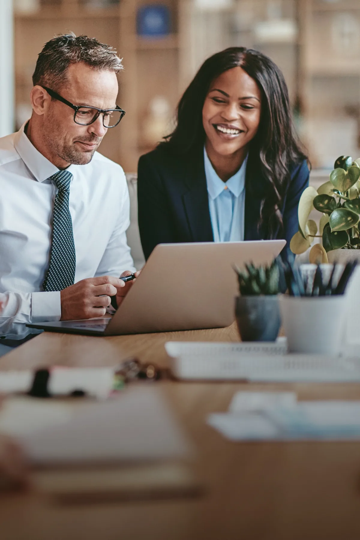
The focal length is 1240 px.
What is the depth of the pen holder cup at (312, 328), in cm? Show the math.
Opposite edges: (282, 323), (344, 323)
True size ≈ 11.7 cm
Size in pixels = 344 − 282 = 62 px
Distance from the camera = focal length × true size / size in pixels = 1240 × 11.7 / 62 = 234.0 cm
